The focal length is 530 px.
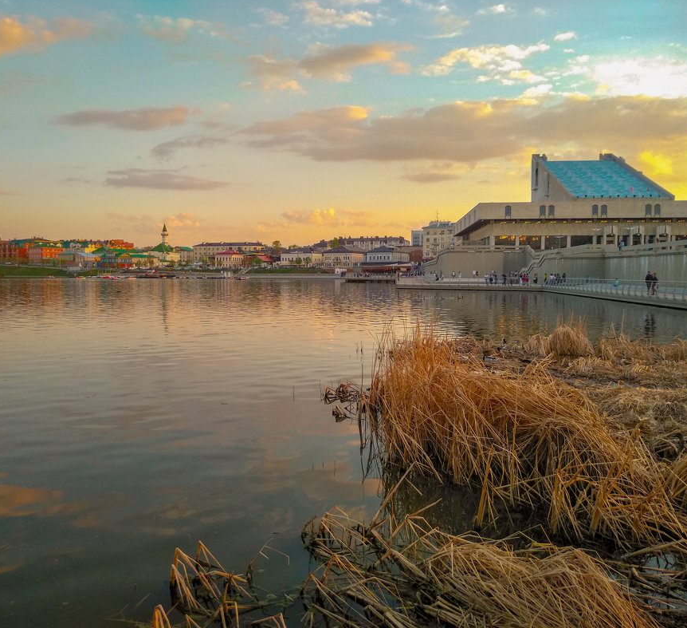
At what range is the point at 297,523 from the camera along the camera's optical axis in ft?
18.7

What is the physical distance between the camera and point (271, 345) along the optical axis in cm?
1863

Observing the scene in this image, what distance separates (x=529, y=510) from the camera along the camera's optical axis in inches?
233

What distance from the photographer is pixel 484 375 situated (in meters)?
7.41

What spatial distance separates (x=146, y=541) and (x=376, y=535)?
7.60 ft

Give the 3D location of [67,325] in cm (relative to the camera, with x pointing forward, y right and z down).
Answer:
(2399, -1245, 55)

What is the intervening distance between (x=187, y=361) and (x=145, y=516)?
9857mm

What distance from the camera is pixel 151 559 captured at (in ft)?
16.2

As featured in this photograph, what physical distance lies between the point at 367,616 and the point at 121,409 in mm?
7559

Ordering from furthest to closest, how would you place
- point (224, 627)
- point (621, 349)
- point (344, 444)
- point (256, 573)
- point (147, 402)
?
1. point (621, 349)
2. point (147, 402)
3. point (344, 444)
4. point (256, 573)
5. point (224, 627)

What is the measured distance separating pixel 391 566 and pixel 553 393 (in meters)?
3.47

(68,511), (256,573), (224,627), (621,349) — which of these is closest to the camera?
(224,627)

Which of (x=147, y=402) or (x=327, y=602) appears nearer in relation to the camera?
(x=327, y=602)

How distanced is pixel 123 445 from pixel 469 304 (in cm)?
3545

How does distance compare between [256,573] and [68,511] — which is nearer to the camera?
[256,573]

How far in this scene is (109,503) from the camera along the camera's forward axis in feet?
20.0

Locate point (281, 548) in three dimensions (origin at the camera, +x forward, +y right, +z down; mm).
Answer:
(5148, -599, 2275)

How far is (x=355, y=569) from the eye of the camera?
165 inches

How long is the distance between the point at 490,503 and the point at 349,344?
45.5 ft

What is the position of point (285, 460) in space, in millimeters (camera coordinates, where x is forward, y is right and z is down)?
(7505, -817, 2076)

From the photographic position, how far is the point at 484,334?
2174cm

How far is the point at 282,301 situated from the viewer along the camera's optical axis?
4672cm

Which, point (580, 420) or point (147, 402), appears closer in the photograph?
point (580, 420)
